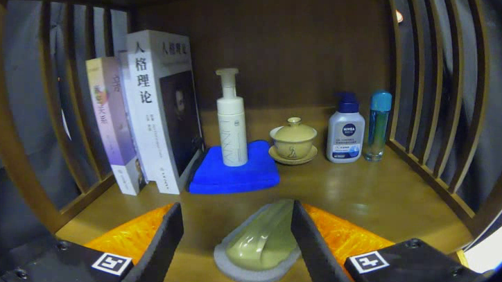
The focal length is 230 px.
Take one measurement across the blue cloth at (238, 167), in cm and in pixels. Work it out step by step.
Real span ≈ 12.3 cm
Endpoints: (195, 173), (274, 163)
Span in the image = √((274 - 195)² + (173 - 163)²) = 80 px
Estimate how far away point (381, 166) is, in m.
0.325
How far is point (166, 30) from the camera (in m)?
0.407
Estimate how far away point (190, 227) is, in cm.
23.7
